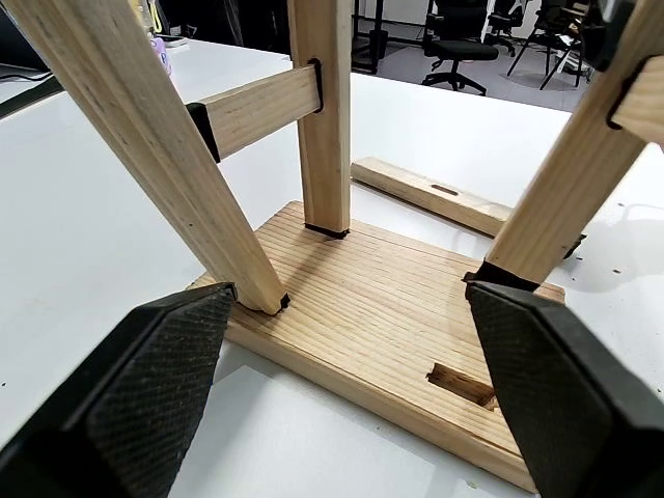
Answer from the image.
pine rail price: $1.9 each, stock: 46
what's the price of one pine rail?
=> $1.9 each
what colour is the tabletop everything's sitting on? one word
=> White
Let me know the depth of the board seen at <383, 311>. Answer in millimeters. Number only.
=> 209
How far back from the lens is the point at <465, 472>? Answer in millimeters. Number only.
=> 162
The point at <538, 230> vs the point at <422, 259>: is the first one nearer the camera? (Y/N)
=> Y
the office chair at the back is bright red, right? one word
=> Black
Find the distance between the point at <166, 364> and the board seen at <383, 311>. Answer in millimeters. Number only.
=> 159
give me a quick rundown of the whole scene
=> A partly assembled wooden stool or similar frame is upside down on a table, with three legs standing on a flat board and an empty slot near one corner. Another wooden piece lies behind it, and two black gripper fingers reach in from the bottom. Office chairs are visible in the background.
